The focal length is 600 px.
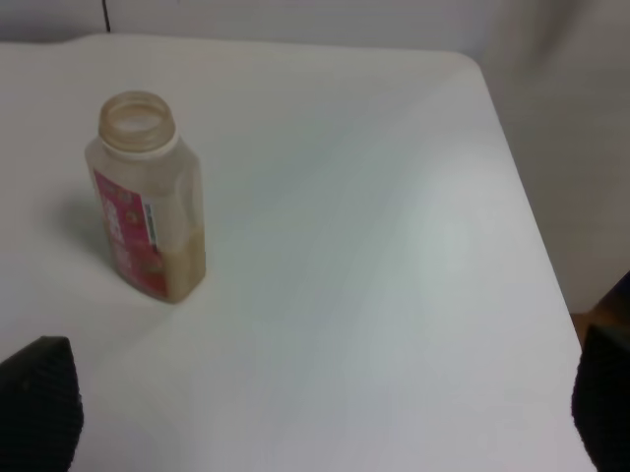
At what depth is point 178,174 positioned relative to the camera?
336 mm

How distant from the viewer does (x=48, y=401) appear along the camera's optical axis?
10.4 cm

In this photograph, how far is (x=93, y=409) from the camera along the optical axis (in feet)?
1.140

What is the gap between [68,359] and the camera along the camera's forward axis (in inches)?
4.45

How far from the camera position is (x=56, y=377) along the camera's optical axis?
0.107 m

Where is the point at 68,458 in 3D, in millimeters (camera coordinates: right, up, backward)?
(-47, -42, -113)

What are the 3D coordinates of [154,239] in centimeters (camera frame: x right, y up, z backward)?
(-9.8, -0.2, -36.1)

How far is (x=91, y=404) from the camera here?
0.350 metres

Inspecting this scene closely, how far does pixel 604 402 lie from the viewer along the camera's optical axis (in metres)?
0.112

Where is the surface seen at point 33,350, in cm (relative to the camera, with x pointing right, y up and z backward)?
(-5.1, -2.0, -10.8)

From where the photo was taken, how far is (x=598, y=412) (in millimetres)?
115

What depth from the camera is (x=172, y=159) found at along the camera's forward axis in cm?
33.2
